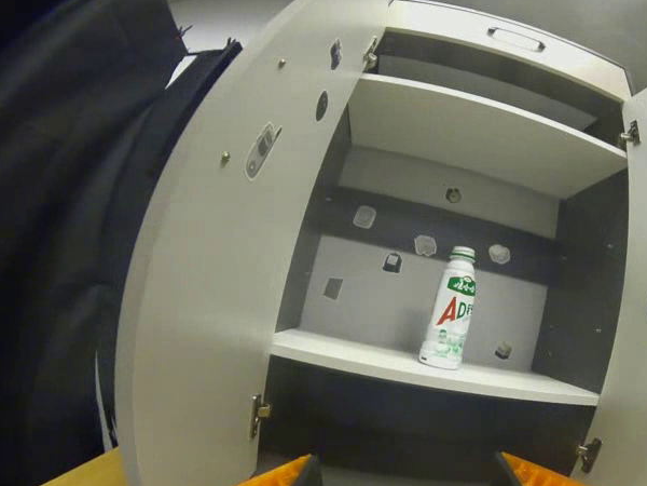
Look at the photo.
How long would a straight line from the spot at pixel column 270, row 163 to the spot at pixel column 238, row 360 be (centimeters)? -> Around 19.1 cm.
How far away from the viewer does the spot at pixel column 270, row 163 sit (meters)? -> Close to 0.274 m.
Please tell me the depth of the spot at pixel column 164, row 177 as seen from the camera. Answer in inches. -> Depth: 6.4 in.
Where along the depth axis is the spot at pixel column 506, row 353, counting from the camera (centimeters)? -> 60.7 cm.
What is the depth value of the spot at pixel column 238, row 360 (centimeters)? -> The spot at pixel column 238, row 360 sits about 28.9 cm away.
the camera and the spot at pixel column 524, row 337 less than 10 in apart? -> no
